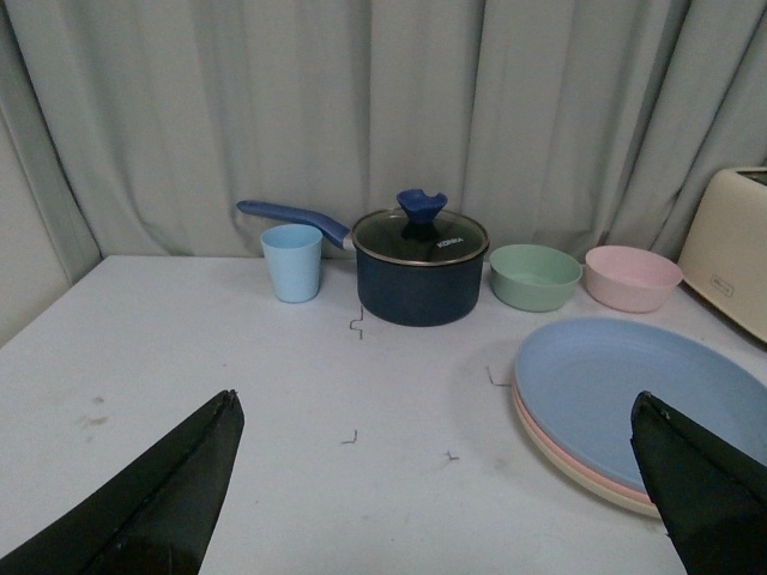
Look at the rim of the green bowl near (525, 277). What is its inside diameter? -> 11.1 cm
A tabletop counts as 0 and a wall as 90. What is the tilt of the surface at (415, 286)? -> 85°
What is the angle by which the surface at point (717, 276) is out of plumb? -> 3°
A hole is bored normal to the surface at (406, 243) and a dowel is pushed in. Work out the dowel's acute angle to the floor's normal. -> 6°
